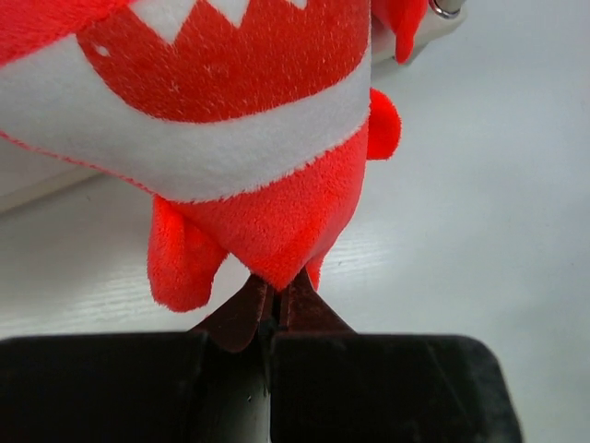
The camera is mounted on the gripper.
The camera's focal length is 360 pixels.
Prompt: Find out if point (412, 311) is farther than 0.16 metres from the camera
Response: yes

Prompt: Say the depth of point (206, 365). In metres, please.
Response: 0.042

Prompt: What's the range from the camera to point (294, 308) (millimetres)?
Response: 92

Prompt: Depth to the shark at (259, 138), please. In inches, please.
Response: 3.4

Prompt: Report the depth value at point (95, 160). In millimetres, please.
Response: 82

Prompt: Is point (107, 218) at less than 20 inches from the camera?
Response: yes

